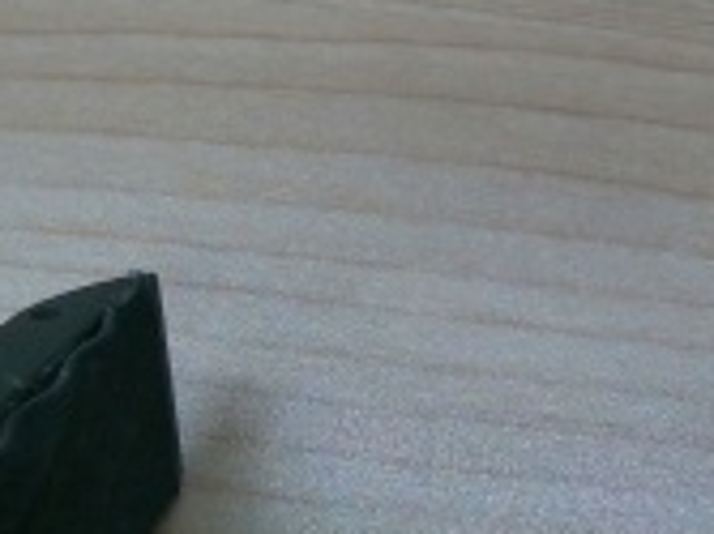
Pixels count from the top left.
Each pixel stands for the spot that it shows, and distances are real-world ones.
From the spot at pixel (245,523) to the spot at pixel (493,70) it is 6 cm.
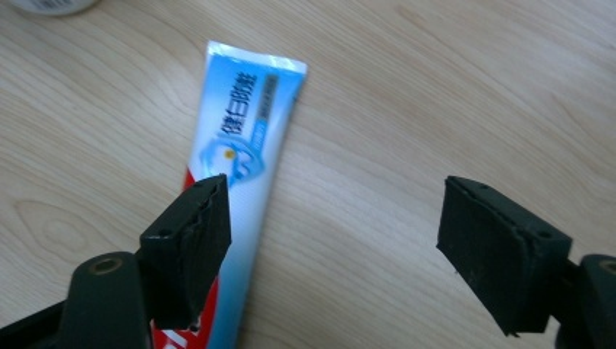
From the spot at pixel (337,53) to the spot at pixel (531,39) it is 13 cm.
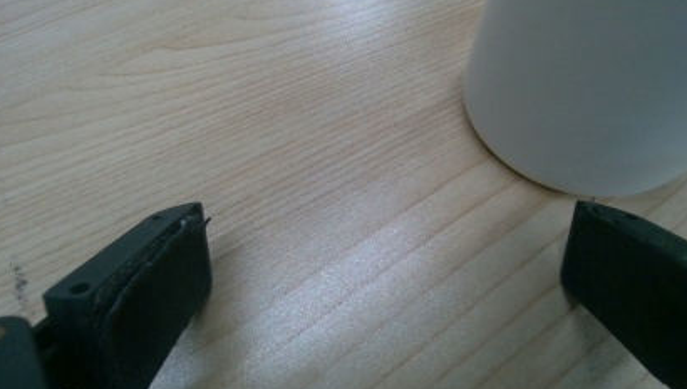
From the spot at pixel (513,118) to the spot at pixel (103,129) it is 13 cm.
